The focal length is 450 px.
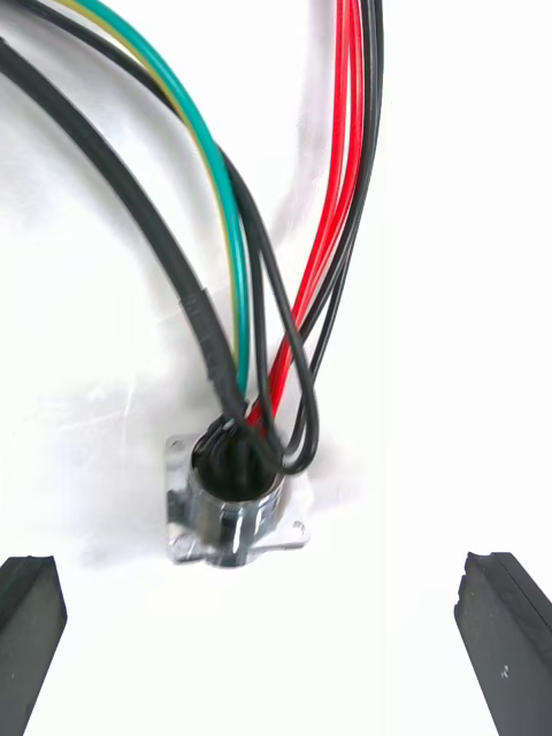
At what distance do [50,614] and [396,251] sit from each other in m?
0.11

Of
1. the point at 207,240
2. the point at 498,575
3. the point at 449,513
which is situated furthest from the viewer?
the point at 449,513

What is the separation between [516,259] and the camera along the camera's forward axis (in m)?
0.11

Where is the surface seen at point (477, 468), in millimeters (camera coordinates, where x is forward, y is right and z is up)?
(128, 59, -29)

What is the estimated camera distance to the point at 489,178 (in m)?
0.10

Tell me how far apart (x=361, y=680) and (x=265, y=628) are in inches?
1.68

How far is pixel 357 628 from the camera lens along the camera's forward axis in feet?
0.49

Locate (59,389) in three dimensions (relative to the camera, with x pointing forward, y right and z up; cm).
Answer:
(11.9, -5.6, -0.6)

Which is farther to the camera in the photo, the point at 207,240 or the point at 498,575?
the point at 207,240

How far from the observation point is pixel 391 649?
0.501 ft

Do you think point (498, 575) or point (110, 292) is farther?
point (110, 292)

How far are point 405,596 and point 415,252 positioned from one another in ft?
0.36

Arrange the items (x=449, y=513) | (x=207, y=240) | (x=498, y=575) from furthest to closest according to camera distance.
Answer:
(x=449, y=513) > (x=207, y=240) > (x=498, y=575)

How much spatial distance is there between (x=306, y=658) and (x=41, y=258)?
0.15 m

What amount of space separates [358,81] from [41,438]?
11.6cm

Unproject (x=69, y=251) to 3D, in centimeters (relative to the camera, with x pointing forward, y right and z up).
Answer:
(10.7, -4.8, 2.7)

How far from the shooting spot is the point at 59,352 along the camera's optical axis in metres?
0.12

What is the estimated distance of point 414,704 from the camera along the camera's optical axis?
162 millimetres

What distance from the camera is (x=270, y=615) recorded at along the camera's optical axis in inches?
5.78

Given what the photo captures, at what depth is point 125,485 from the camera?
12.9 cm

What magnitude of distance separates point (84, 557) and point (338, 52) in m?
0.15

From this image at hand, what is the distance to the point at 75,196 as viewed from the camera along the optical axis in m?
0.10
